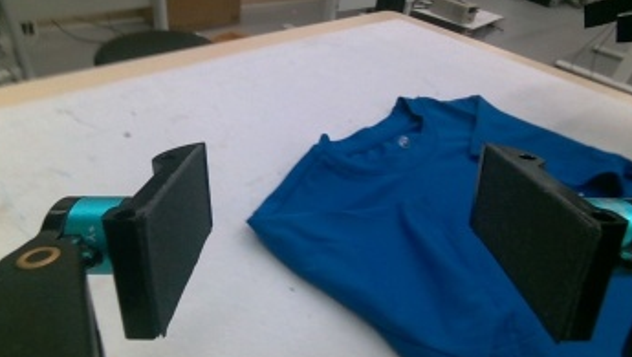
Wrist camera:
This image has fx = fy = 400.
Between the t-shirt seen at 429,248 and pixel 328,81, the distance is 0.246 m.
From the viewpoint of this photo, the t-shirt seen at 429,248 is 0.251 m away.
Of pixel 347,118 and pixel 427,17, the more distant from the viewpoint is pixel 427,17.
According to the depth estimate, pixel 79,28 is 2.103 m from the camera.
